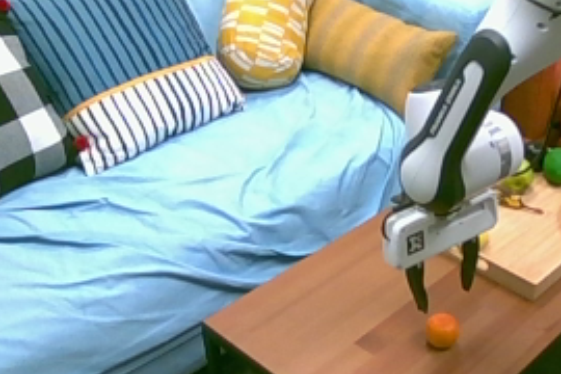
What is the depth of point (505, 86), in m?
0.937
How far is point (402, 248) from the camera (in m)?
1.175
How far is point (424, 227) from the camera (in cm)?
119.2
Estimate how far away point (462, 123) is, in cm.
96.4
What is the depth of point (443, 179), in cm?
100.9
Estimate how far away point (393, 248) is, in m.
1.171
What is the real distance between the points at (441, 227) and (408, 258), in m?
0.070
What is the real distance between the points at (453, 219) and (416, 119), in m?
0.178
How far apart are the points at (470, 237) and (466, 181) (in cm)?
24.8
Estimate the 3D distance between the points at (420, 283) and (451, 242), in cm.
7.7
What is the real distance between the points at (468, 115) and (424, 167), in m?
0.094
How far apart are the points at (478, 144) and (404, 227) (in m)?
0.184
